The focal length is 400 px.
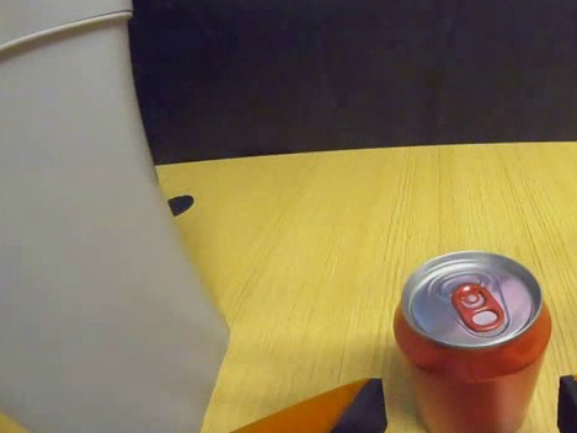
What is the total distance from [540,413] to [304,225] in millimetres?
292

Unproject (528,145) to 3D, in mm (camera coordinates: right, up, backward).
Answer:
(304, 108, -432)

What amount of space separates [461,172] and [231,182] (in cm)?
30.0

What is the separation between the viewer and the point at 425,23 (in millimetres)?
368

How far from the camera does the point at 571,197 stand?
1.053 feet

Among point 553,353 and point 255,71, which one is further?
point 255,71

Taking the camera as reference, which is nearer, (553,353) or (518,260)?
(553,353)

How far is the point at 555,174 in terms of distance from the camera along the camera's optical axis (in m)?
0.36

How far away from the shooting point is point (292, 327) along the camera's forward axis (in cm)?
28.9

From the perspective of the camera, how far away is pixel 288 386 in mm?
243

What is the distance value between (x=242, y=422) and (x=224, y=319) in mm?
97

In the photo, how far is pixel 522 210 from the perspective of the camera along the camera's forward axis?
0.33 metres

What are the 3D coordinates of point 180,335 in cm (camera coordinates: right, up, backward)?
(-7.5, -8.0, -23.5)

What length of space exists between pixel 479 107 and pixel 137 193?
403mm

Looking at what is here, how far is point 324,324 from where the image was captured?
0.28 meters

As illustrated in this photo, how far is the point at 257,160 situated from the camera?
0.57 m

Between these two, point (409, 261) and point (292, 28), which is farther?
point (292, 28)
